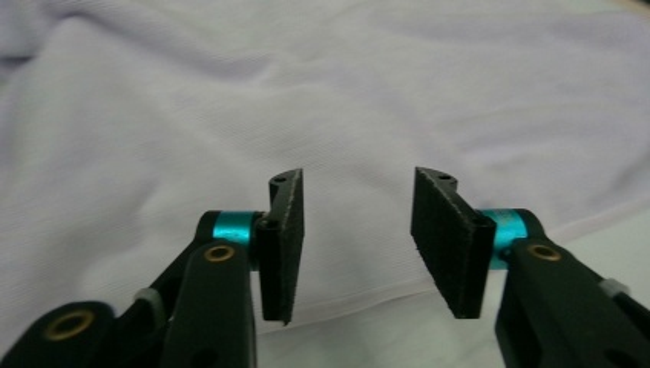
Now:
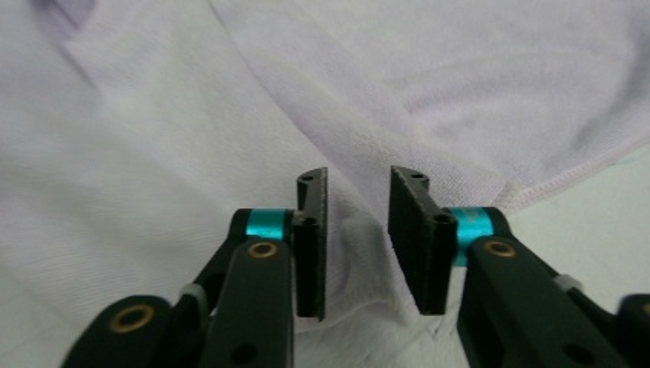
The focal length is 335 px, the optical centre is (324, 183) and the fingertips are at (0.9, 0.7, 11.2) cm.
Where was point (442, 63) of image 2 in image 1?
[492, 110]
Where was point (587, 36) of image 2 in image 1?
[623, 91]
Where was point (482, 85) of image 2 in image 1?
[529, 130]
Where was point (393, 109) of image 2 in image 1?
[446, 147]
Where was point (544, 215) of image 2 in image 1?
[590, 248]
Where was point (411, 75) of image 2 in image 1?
[464, 119]
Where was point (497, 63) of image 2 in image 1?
[542, 111]
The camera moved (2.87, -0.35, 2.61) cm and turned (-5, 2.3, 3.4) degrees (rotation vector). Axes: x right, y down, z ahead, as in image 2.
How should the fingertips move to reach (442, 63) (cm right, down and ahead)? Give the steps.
Same point in image 1: (492, 110)
Lens distortion: small
Corrected for the turn = (492, 110) rotated by (5, -2.3, -3.4) degrees = (474, 71)
Shift in x = 474 − 442 = 32 px
Pixels from centre = 474 − 324 = 150 px
Depth = (focal length × move right − pixels from centre × move ahead) ÷ shift = (335 × 2.87 − 150 × 2.61) ÷ 32 = (961.45 − 391.5) ÷ 32 = 569.95 ÷ 32 = 17.8 cm
Right of the camera = (x − centre x) × depth ÷ focal length = (442 − 324) × 17.8 ÷ 335 = 6.3 cm
Down from the camera = (y − centre y) × depth ÷ focal length = (63 − 183) × 17.8 ÷ 335 = -6.4 cm
Offset = (right, down, depth) − fingertips = (6.3, -6.4, 17.8) − (0.9, 0.7, 11.2) = (5.4, -7.1, 6.6) cm
Would the fingertips close on that exact spot? no
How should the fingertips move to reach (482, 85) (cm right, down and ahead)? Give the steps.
Same point in image 1: (529, 130)
Lens distortion: small
Corrected for the turn = (529, 130) rotated by (5, -2.3, -3.4) degrees = (510, 89)
Shift in x = 510 − 482 = 28 px
Pixels from centre = 510 − 324 = 186 px
Depth = (focal length × move right − pixels from centre × move ahead) ÷ shift = (335 × 2.87 − 186 × 2.61) ÷ 28 = (961.45 − 485.46) ÷ 28 = 475.99 ÷ 28 = 17.0 cm
Right of the camera = (x − centre x) × depth ÷ focal length = (482 − 324) × 17.0 ÷ 335 = 8.0 cm
Down from the camera = (y − centre y) × depth ÷ focal length = (85 − 183) × 17.0 ÷ 335 = -5.0 cm
Offset = (right, down, depth) − fingertips = (8.0, -5.0, 17.0) − (0.9, 0.7, 11.2) = (7.1, -5.7, 5.8) cm
Would the fingertips close on that exact spot? no
